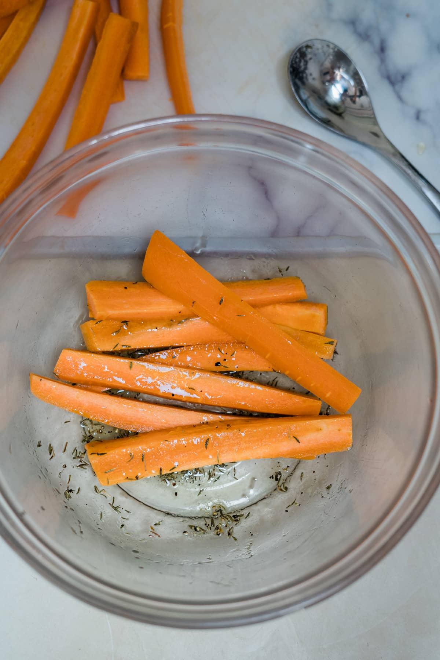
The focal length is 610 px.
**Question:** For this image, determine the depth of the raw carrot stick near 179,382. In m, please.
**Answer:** ~0.238 m

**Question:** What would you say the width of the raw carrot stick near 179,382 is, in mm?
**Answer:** ~12 mm

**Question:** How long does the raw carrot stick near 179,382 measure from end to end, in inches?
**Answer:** ~4.1 in

